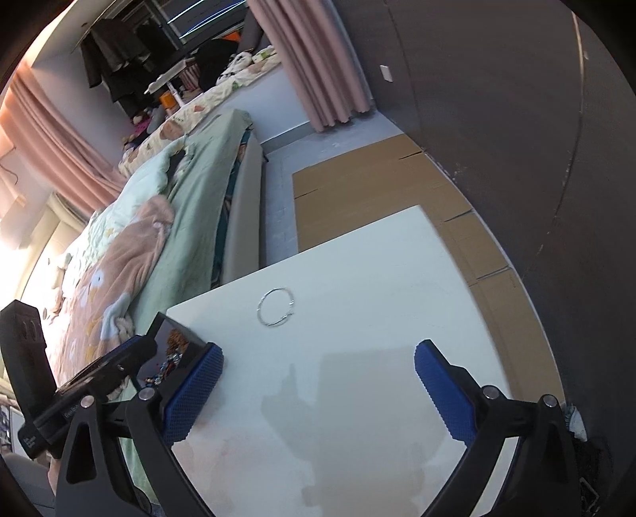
Which is nearer in depth, point (146, 220) or point (374, 68)? point (146, 220)
Okay, point (196, 197) versus point (330, 107): which one's closer to the camera? point (196, 197)
So how far away from us is point (234, 227) in this picture, in centimetres? No need to be exact. 78
What's the camera's distance to point (261, 116), in centimetres? No need to be exact. 138
What's the depth to point (412, 392), in centimetres? No need to be exact. 19
I'm wondering how far point (261, 116) is from point (196, 197). Report lengths in centimetres. No need to be exact. 112
